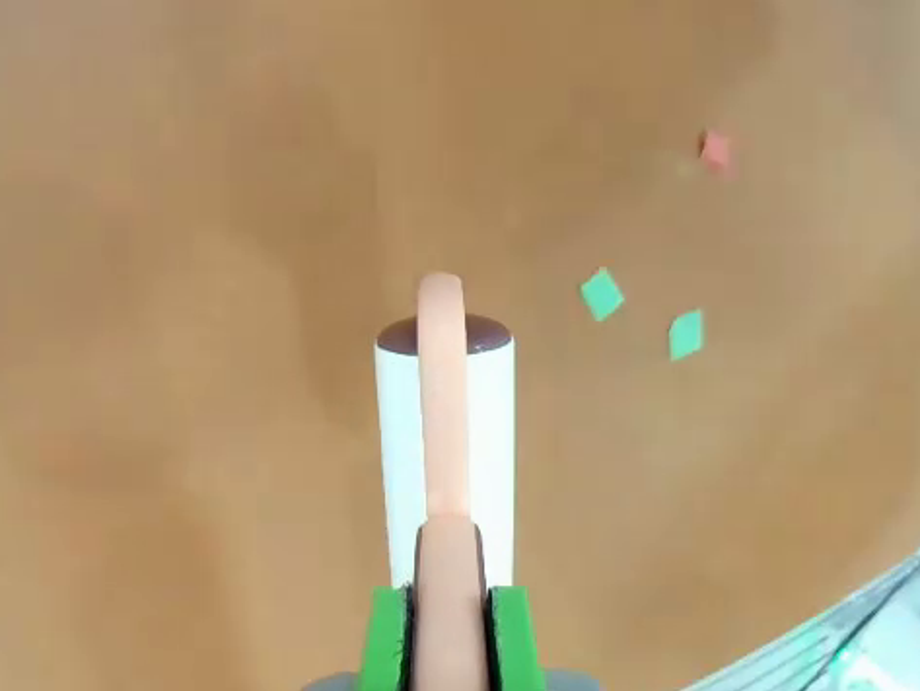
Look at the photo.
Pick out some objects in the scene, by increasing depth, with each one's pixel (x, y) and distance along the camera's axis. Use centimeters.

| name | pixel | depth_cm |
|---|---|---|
| white cylinder | [491, 386] | 17.6 |
| green paper square | [601, 294] | 38.1 |
| green paper square | [687, 331] | 41.0 |

